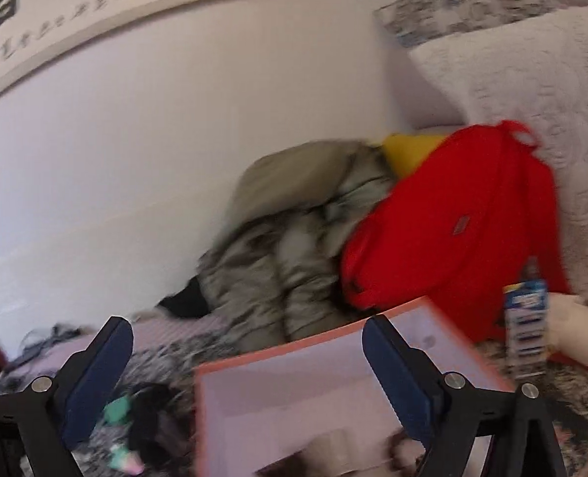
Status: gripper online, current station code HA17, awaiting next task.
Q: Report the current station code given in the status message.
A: HA17
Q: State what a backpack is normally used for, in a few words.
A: Carrying belongings on the back
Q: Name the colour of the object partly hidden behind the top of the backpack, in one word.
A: Yellow
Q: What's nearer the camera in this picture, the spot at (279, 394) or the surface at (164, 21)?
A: the spot at (279, 394)
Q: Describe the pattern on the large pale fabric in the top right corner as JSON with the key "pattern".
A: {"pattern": "mottled"}
